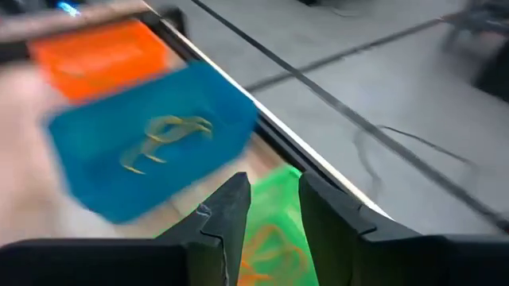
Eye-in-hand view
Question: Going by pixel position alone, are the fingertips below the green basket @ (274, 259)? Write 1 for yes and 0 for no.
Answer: 0

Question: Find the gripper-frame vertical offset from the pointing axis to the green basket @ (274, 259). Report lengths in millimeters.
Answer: 123 millimeters down

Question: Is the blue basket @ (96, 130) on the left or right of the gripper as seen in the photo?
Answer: left

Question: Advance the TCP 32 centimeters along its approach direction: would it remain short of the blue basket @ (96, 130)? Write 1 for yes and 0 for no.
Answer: 0

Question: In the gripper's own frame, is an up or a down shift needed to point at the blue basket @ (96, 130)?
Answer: down

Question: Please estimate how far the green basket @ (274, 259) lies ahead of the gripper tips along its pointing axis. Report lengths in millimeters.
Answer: 81 millimeters

